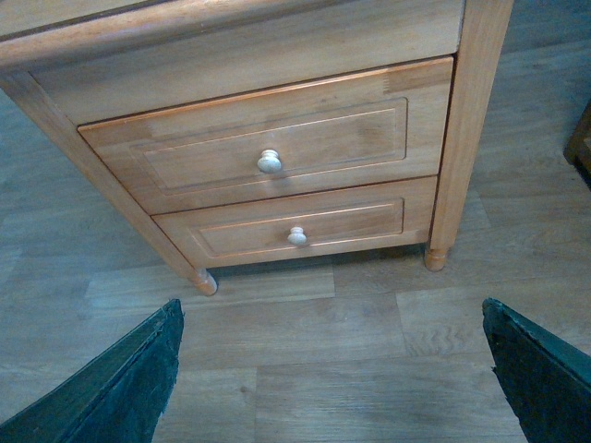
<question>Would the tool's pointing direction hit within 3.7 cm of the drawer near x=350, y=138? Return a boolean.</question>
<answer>False</answer>
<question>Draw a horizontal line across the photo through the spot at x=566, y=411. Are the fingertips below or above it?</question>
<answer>Above</answer>
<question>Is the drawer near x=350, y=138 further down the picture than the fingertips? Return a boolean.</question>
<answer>False</answer>
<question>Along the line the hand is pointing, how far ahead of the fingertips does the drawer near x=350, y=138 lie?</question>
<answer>29.2 cm</answer>
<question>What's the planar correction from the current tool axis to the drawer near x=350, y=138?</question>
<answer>4.6 cm to the right; 4.1 cm down</answer>
